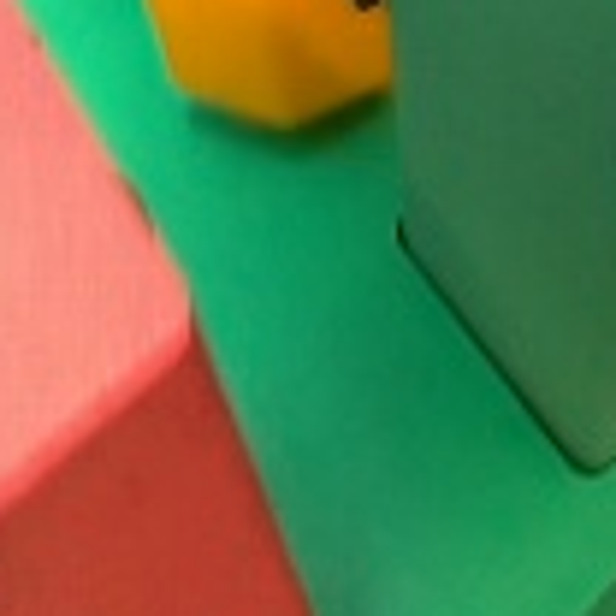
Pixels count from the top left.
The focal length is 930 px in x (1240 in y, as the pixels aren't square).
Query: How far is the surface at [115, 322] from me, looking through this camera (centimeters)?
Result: I'd estimate 7.6 cm.
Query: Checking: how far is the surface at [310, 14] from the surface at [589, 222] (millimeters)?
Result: About 77 mm.
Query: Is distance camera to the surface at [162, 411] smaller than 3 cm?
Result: Nope
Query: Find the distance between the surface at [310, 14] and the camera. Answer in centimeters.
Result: Approximately 18.8 cm.
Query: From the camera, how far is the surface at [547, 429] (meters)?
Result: 0.174 m.
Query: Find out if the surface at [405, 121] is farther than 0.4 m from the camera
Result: Nope
